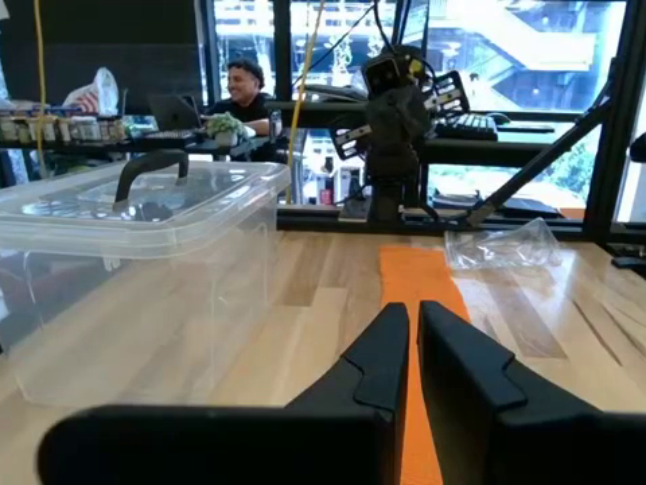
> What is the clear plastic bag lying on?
The wooden table
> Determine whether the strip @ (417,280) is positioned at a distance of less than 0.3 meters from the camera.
Nope
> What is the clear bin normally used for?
Storing or carrying things
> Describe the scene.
A black gripper reaches over a wooden table that holds a clear lidded bin, a long orange strip and a clear plastic bag. Behind it is another robot arm with cables, and a smiling man sits at a cluttered desk on the left. Large windows in the background look out onto a bright area outside.
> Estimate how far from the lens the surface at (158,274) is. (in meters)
0.31 meters
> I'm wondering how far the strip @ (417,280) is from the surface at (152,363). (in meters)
0.31 meters
